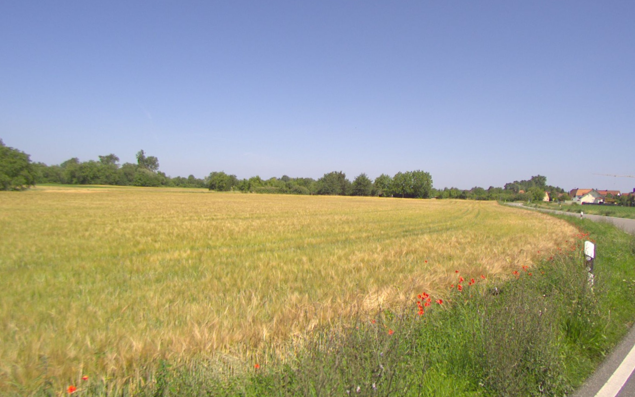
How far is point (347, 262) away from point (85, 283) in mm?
5527

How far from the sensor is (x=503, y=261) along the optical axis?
9328 mm

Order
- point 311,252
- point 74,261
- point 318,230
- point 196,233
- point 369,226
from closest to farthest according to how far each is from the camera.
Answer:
1. point 74,261
2. point 311,252
3. point 196,233
4. point 318,230
5. point 369,226

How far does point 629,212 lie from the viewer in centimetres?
4288

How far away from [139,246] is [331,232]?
791 cm

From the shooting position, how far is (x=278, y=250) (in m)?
13.0

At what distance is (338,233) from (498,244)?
6.44 metres

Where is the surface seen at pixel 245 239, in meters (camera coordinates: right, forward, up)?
(-2.57, 14.51, -1.40)

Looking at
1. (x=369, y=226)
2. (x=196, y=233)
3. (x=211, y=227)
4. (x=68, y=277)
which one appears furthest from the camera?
(x=369, y=226)

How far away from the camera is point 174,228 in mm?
15815

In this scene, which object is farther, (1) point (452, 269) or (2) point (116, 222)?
(2) point (116, 222)

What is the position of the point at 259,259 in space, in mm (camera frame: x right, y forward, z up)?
(-1440, 9982, -1460)

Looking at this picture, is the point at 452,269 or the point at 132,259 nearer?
the point at 452,269

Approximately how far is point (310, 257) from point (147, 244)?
527cm

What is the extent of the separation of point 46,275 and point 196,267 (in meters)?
2.87

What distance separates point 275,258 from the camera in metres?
10.2

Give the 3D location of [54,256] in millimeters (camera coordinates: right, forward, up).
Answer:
(-6872, 10512, -1453)

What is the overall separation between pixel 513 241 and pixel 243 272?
34.7 feet

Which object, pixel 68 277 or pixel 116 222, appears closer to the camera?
pixel 68 277

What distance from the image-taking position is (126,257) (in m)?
10.4

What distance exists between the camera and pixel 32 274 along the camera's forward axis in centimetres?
813

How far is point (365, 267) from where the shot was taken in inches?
359

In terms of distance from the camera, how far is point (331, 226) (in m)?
19.2
